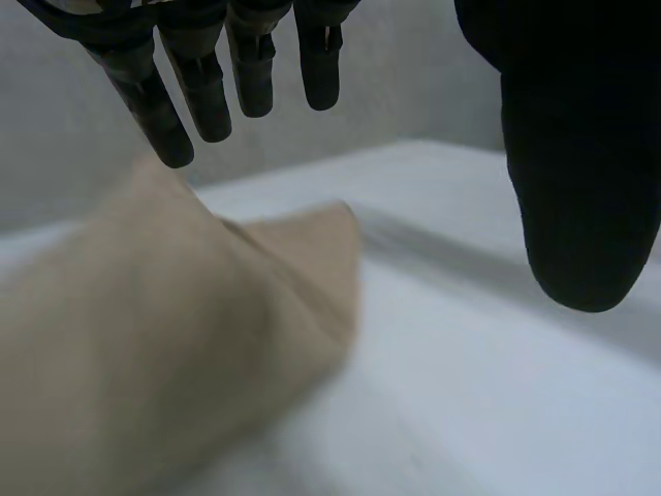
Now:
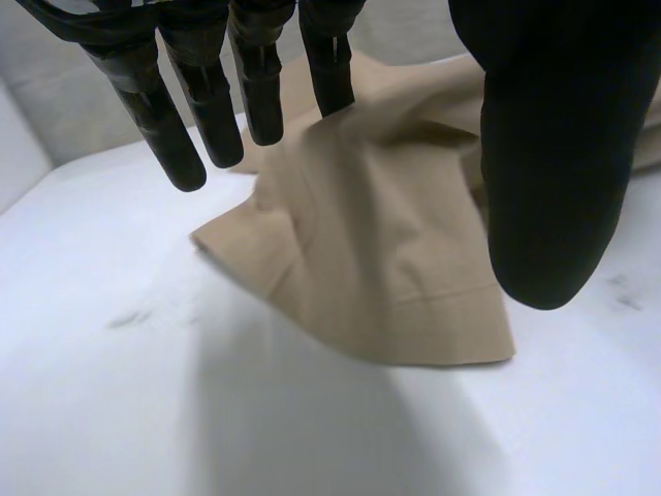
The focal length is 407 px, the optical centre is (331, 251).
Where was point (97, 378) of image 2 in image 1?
out of view
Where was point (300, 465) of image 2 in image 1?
out of view
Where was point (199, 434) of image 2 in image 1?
out of view
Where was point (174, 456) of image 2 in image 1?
out of view
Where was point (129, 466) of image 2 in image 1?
out of view
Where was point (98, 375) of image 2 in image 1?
out of view
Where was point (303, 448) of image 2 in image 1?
out of view
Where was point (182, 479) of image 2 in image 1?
out of view
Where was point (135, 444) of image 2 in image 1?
out of view
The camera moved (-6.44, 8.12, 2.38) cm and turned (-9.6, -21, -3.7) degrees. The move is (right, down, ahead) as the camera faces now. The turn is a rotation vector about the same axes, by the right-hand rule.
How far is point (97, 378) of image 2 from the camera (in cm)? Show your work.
Match in image 1: out of view, so can't triangulate
Depth by eye: about 22.4 cm
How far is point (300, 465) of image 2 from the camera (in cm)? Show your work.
Match in image 1: out of view, so can't triangulate
Depth by eye: about 16.1 cm
